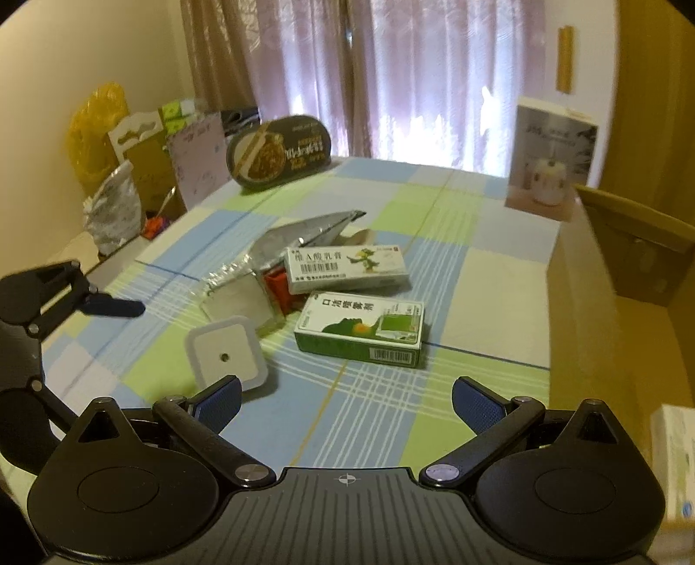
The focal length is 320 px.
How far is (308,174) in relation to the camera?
0.608m

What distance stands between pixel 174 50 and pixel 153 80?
0.800 feet

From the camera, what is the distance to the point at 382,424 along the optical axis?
0.245 meters

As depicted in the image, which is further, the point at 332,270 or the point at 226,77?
the point at 226,77

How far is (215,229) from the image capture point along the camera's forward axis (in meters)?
0.498

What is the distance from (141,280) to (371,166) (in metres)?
0.482

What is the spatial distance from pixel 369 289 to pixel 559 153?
0.359 metres

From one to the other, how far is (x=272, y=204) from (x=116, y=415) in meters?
0.516

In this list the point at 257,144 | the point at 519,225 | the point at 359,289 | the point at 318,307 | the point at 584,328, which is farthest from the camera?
the point at 257,144

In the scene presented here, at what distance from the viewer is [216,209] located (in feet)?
1.805

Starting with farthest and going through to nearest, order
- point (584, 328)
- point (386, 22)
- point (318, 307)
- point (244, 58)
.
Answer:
point (244, 58), point (386, 22), point (318, 307), point (584, 328)

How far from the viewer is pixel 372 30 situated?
3.334ft

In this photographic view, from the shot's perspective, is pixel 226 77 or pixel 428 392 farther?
pixel 226 77

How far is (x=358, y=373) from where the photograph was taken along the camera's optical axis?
0.284 m

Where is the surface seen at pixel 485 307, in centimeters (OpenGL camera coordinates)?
(15.1, -0.7, -32.6)

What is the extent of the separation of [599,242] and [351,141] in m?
1.330

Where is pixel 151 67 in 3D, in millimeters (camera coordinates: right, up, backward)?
(-1106, 1332, -1250)

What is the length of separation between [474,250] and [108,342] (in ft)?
1.600

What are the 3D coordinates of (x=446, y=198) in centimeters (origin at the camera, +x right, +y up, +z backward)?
(16.9, 17.0, -50.7)

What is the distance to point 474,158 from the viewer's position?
1.288 m

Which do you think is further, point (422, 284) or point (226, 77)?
point (226, 77)

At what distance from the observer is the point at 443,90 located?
1.136 m

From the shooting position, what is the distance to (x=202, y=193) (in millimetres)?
1196
